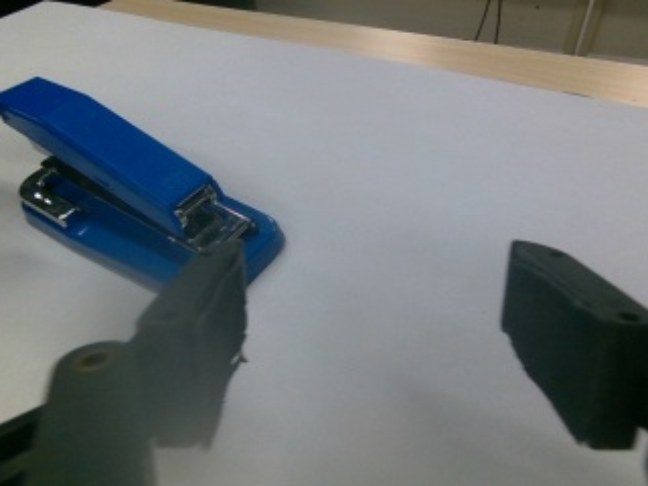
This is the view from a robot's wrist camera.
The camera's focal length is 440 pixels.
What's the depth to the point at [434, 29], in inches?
50.4
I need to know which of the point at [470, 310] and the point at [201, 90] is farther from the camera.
point at [201, 90]
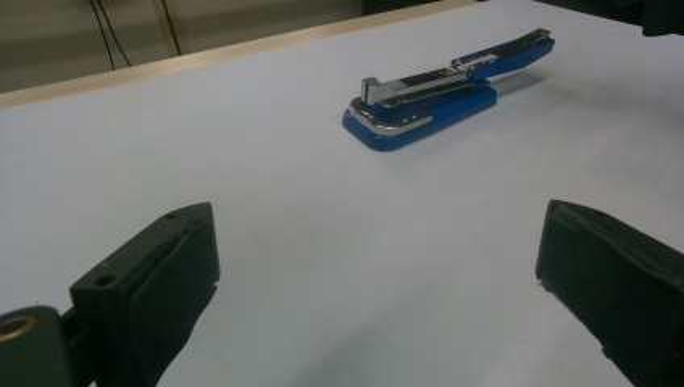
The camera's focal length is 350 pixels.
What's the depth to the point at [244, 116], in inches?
11.2
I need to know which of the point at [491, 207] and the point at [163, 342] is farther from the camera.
point at [491, 207]
